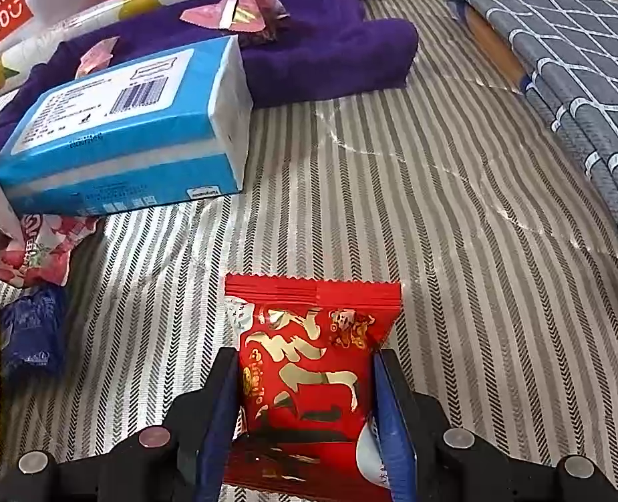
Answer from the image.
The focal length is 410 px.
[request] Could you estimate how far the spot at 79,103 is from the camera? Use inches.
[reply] 8.1 inches
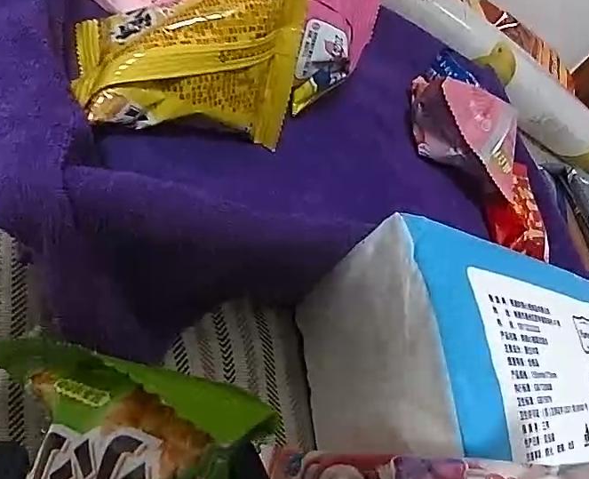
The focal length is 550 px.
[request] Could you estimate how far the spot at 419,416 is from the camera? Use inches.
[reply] 5.3 inches
